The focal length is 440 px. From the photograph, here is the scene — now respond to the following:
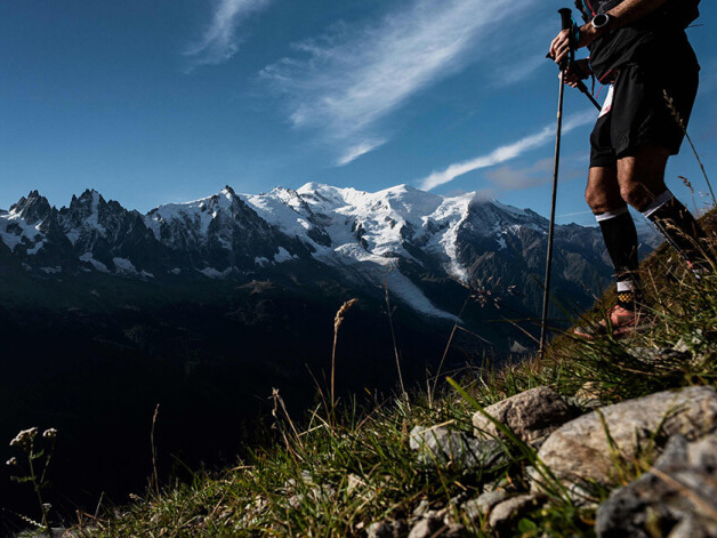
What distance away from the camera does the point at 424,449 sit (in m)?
2.46

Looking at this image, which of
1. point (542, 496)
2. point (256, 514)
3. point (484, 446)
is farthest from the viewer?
point (256, 514)

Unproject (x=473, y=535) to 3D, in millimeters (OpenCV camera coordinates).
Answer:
(465, 1079, 1777)

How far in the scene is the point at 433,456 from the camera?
236 cm

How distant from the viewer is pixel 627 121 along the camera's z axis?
3.87 meters

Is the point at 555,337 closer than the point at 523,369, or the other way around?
the point at 523,369

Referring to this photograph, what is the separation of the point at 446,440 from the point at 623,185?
3.00 meters

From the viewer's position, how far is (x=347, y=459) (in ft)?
9.34

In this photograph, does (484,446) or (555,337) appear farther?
(555,337)

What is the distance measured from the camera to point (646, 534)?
1166 mm

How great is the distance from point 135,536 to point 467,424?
3195 millimetres

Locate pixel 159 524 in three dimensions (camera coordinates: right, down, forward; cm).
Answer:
(-177, 227, 387)

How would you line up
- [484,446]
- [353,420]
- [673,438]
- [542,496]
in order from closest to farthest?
[673,438]
[542,496]
[484,446]
[353,420]

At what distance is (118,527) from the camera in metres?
4.28

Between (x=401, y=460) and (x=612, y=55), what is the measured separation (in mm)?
4158

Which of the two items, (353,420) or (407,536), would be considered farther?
(353,420)

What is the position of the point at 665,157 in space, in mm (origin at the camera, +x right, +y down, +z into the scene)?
(2687, -979, 3852)

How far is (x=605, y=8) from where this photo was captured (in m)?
4.41

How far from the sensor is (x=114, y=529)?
13.7ft

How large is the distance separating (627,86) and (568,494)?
3.75 metres

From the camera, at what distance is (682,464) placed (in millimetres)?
1214

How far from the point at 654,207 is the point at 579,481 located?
10.1 ft

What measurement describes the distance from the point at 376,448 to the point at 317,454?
0.89 metres
